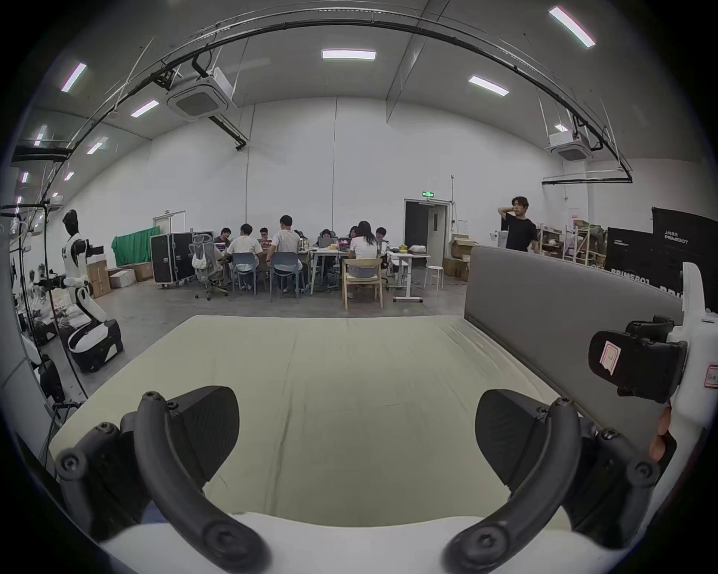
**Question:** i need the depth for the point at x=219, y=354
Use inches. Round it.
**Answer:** 34 in.

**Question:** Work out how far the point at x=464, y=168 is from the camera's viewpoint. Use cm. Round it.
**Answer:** 585 cm.

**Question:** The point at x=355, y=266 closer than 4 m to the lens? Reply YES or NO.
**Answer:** YES.

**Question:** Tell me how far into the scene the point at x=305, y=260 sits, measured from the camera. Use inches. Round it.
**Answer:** 144 in.

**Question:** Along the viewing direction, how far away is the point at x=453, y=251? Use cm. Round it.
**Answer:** 600 cm.

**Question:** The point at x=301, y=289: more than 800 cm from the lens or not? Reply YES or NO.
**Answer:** NO.

